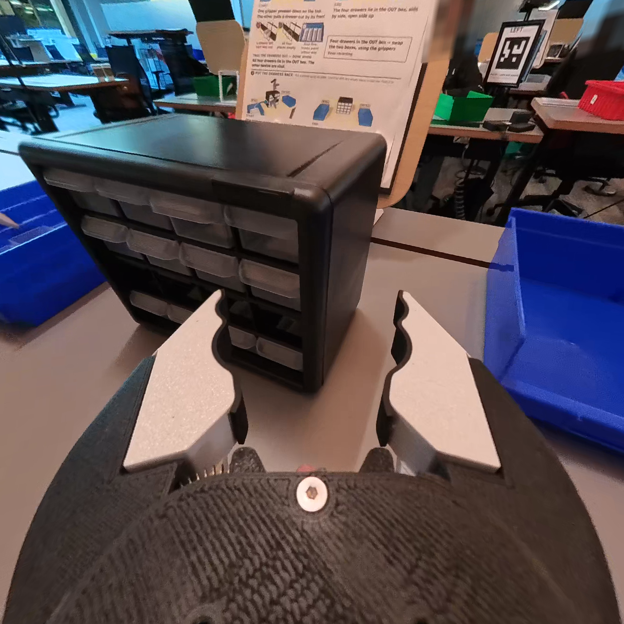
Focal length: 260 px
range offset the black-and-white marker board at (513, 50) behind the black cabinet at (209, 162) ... 59.9 inches
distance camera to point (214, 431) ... 2.6 inches
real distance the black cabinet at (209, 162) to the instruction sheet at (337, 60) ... 15.2 inches
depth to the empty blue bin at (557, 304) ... 15.2 inches
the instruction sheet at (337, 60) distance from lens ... 15.7 inches
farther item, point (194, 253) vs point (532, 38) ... point (532, 38)
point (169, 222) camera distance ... 8.2 inches
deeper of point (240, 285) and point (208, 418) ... point (240, 285)
